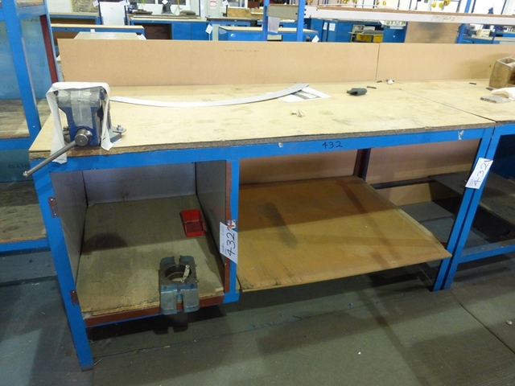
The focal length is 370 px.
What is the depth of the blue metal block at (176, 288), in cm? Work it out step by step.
Edge pixels: (173, 256), (173, 314)
Real span ≈ 23.3 cm
Span in pixels = 314 - 256 = 58 px
Depth = focal length · real span / span in pixels = 370 · 23.3 / 58 = 148.6 cm
